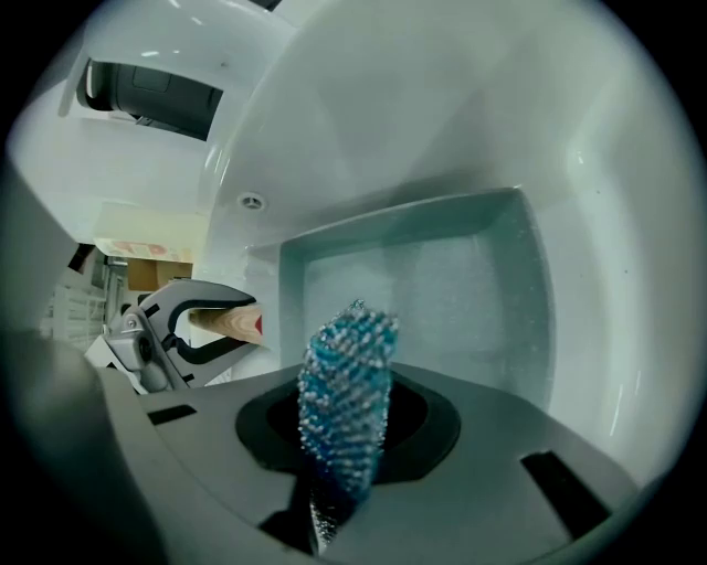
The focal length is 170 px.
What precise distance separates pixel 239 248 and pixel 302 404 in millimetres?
217

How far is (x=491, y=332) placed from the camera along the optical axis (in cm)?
9.8

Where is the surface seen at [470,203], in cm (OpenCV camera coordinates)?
(7.6, -5.0, 9.1)

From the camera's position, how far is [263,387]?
65mm

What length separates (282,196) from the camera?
0.12m

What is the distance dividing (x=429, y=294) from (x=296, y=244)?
123 mm

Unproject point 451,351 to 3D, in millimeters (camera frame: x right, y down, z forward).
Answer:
(74, 54, 110)

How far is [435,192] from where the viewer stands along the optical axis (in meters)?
0.11

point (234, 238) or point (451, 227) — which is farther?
point (234, 238)

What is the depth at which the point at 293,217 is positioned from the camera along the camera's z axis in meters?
0.15

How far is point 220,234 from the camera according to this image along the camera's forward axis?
0.549 ft

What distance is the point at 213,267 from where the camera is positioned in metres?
0.26

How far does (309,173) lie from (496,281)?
0.16 meters

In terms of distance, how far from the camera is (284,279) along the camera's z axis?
0.15m

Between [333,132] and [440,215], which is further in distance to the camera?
[440,215]

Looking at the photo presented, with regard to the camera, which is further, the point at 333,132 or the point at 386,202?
the point at 386,202

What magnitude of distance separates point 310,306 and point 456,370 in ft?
0.46
